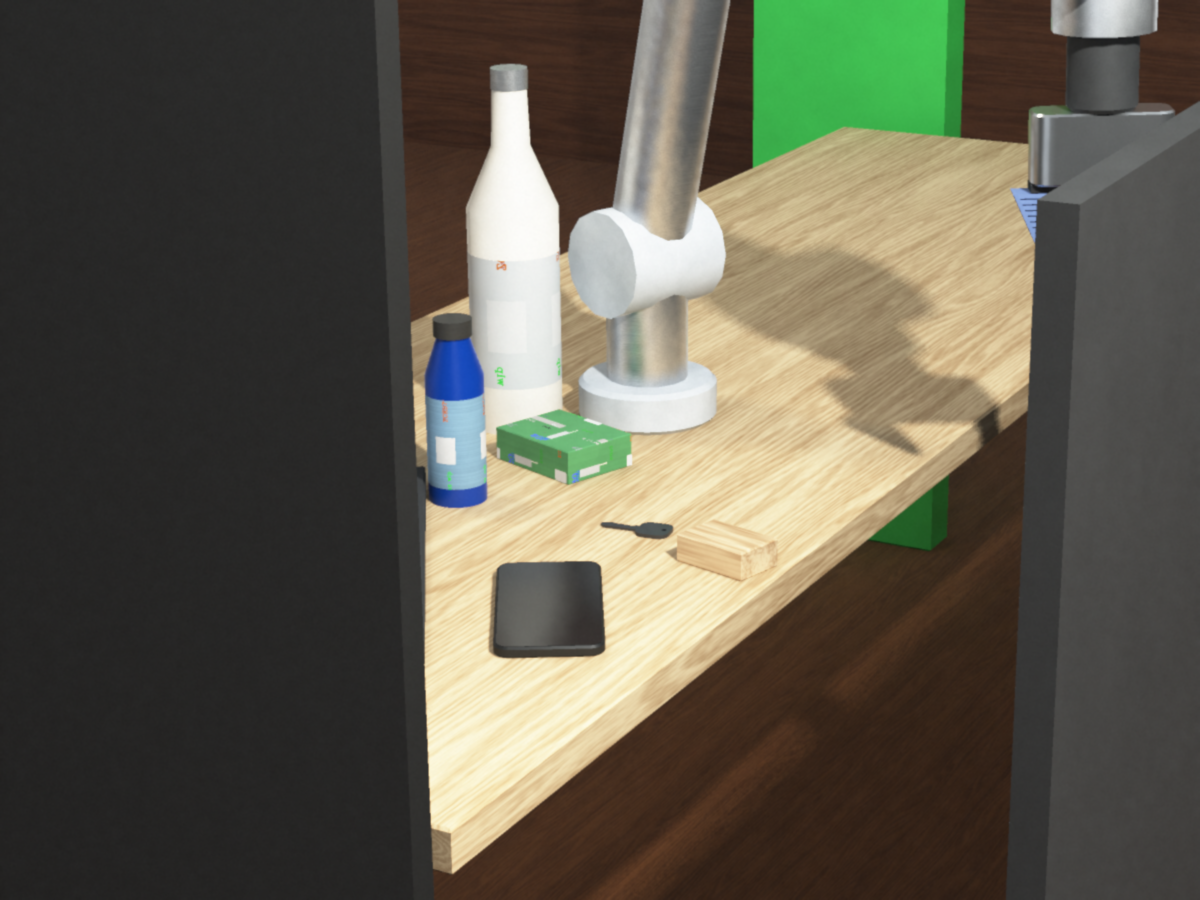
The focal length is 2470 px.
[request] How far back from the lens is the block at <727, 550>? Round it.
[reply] 174 cm
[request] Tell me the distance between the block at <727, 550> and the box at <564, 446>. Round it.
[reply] 24 cm
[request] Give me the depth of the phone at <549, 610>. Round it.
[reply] 168 cm
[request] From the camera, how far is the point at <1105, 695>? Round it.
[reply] 125 cm
